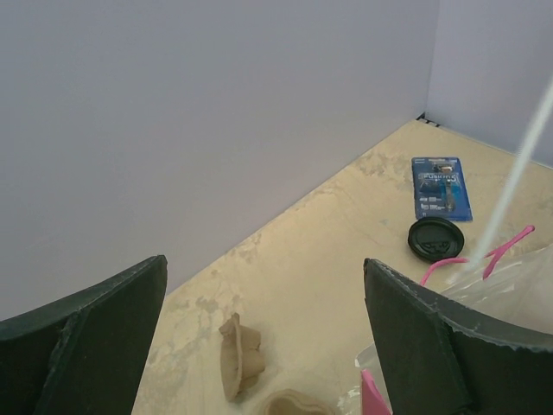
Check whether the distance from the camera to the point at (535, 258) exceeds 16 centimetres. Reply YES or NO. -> YES
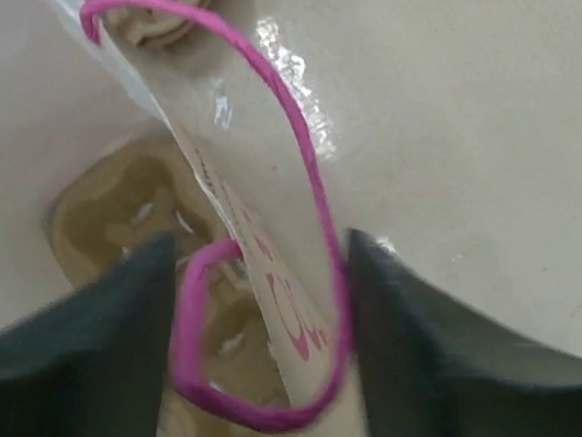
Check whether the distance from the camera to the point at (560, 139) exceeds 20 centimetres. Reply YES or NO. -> YES
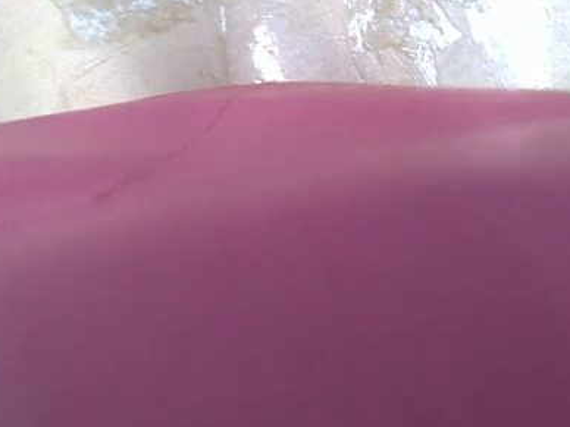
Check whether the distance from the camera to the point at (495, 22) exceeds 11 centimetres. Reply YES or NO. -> YES
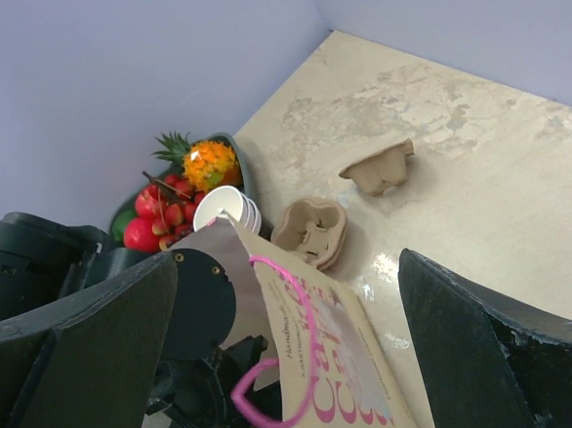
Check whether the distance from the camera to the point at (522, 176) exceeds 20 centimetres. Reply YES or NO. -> YES
